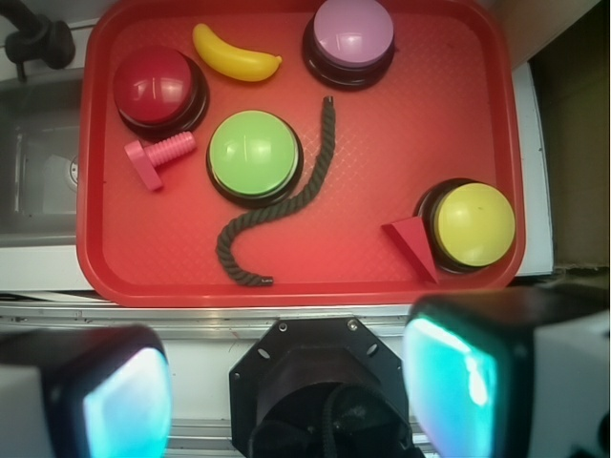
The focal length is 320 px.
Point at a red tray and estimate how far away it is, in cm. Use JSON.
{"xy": [383, 267], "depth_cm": 28.8}
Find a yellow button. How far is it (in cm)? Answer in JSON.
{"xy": [474, 223], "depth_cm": 25.9}
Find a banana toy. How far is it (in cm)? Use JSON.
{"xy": [236, 54], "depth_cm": 27.2}
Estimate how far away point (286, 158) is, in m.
0.26
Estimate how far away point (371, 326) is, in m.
0.28
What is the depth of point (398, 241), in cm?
27.8
